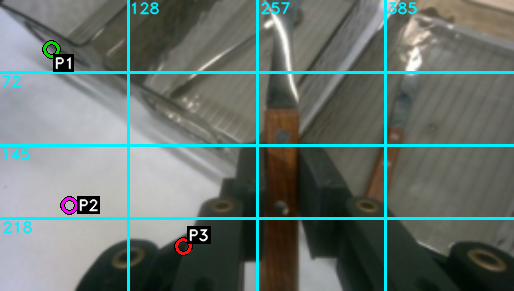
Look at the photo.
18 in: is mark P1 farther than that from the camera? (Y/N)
N.

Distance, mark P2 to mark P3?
9.7 in.

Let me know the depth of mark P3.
2.5 in.

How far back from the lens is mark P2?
9.8 in.

